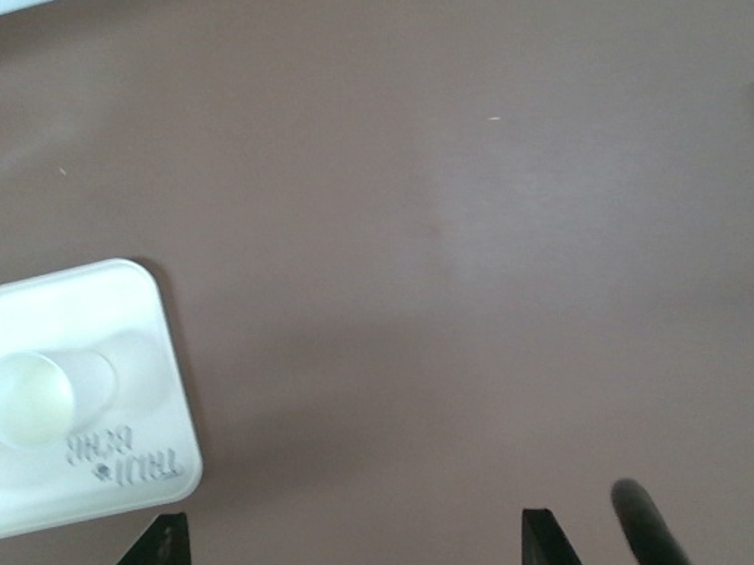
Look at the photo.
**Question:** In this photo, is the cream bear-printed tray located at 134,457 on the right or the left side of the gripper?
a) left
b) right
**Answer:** a

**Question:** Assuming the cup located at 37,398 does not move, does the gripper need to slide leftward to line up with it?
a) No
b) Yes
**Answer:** b

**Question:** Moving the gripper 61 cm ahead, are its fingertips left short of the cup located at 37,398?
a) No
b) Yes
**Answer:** a

